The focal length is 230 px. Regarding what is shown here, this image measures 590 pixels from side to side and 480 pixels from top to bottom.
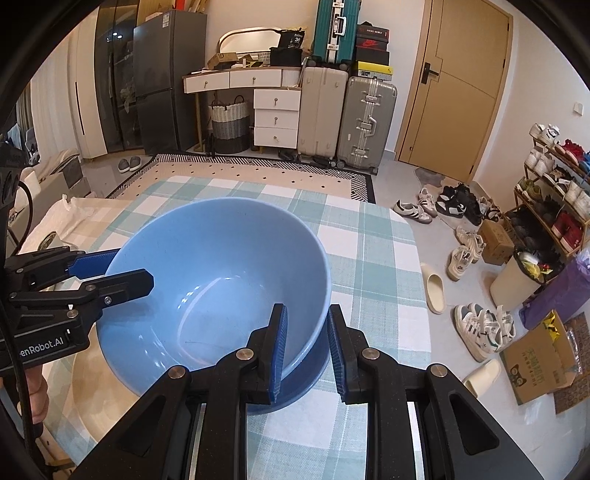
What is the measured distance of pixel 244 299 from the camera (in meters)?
0.20

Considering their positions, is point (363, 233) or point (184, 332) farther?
point (363, 233)

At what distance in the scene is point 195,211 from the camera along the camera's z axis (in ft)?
0.60

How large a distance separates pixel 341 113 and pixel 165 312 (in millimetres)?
1630

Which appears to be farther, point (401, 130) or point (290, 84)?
point (401, 130)

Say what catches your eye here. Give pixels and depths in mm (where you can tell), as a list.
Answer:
- dark fridge [159,81]
- tan door [463,89]
- woven basket [229,126]: 1537 mm
- pale tiled floor [448,341]: 750 mm
- cardboard box [535,358]

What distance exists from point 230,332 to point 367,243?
31.3 cm

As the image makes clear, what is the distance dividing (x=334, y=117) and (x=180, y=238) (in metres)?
1.57

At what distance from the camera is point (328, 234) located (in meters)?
0.42

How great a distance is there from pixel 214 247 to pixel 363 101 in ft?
5.10

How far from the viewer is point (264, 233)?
0.19 meters

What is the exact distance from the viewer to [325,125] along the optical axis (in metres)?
1.44

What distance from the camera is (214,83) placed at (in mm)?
1246

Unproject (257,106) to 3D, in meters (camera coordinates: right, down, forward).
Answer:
(-0.353, -1.114, 1.396)

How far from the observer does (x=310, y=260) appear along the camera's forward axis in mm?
159

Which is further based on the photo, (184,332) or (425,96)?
(425,96)

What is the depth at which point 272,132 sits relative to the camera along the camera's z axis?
61.10 inches

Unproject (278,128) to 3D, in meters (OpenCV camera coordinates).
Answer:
(-0.206, -0.971, 1.521)
